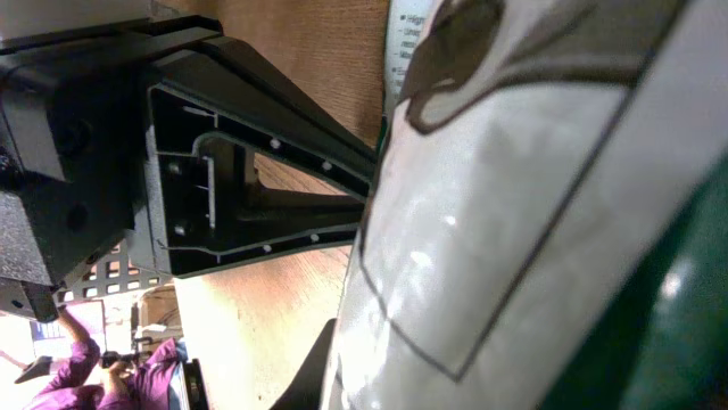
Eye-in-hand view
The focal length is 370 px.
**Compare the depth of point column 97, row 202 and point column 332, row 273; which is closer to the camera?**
Point column 97, row 202

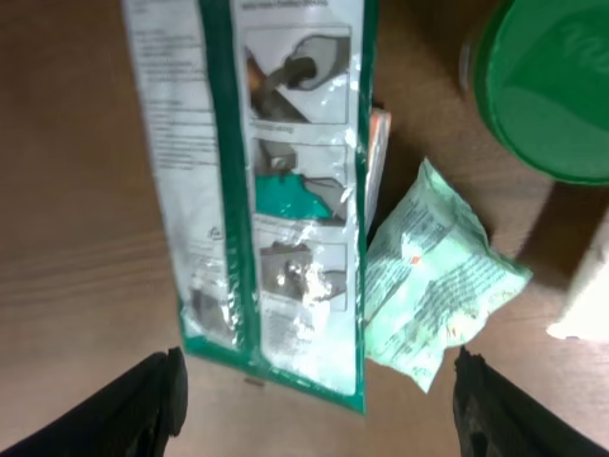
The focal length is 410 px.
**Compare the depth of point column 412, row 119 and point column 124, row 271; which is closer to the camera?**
Point column 412, row 119

